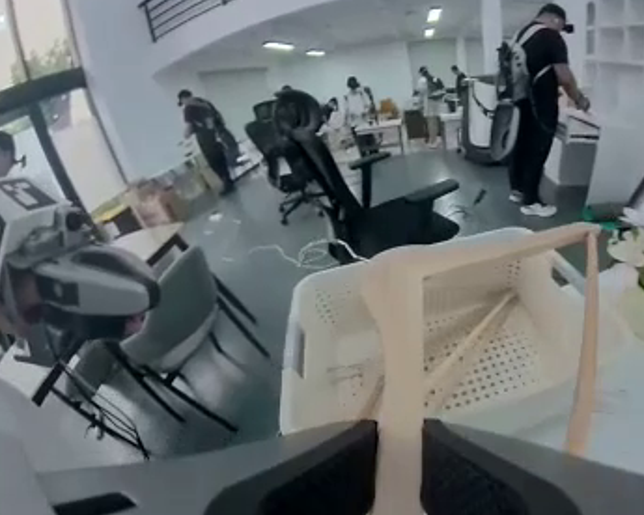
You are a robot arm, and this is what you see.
<question>what is distance of the basket at (x=299, y=370) to the camera
Report lengths in metres.</question>
<answer>0.31 m</answer>
<question>Can you tell me whether point (x=417, y=193) or point (x=475, y=92) is closer to the camera?</question>
<answer>point (x=417, y=193)</answer>
<question>Find the distance between point (x=462, y=234) and point (x=417, y=193). Report lengths in metres.</question>
<answer>1.13 m</answer>
<question>Which is closer to where the photo was taken from, point (x=366, y=36) or point (x=462, y=234)?</question>
<answer>point (x=462, y=234)</answer>
<question>camera to point (x=413, y=155) distance pls
Report lengths in metres.</question>
<answer>3.87 m</answer>
<question>Depth of point (x=424, y=68) from the viewer, in metres?</question>
<answer>3.97 m</answer>
